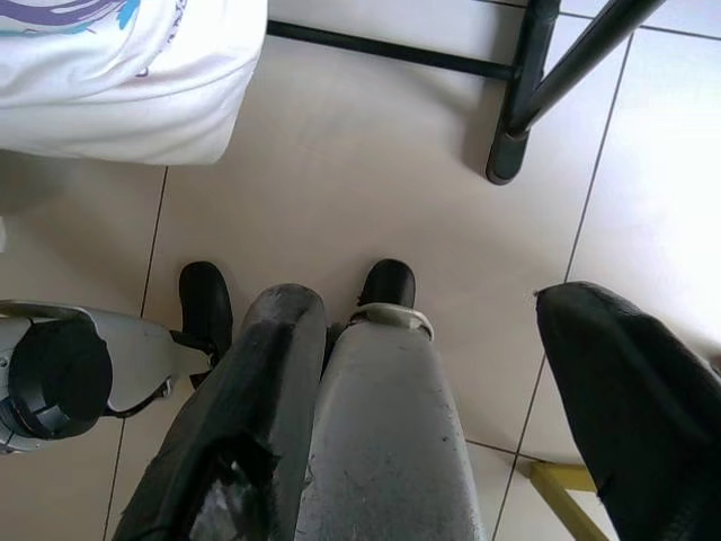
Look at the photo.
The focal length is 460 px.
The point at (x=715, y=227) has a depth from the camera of 0.592 meters.
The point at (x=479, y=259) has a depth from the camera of 0.622 meters.
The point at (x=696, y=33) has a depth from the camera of 0.553 meters.
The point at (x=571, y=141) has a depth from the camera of 0.587 meters.
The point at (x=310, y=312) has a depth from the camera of 0.088 meters.
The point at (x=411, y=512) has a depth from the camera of 0.124 meters.
